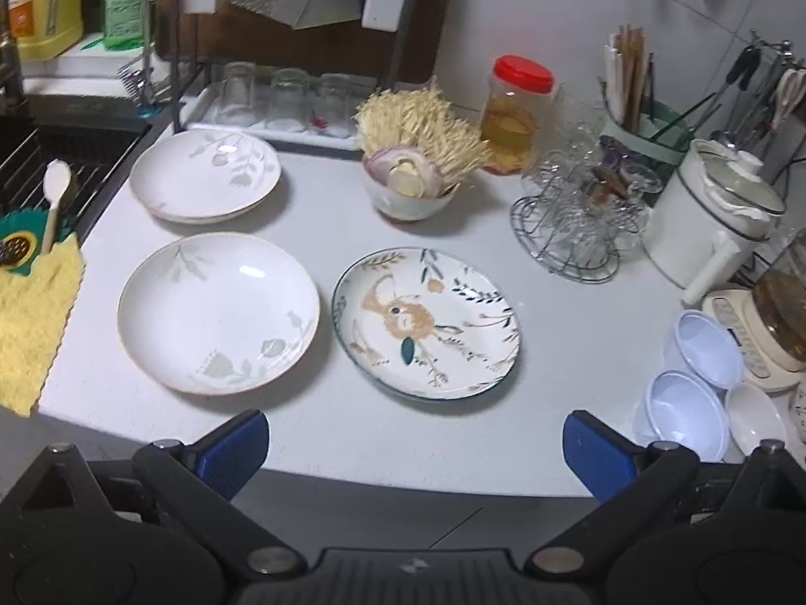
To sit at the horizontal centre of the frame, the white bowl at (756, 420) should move left.
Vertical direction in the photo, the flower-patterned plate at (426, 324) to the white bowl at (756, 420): down.
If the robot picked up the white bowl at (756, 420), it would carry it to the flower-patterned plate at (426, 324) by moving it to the left in the frame.
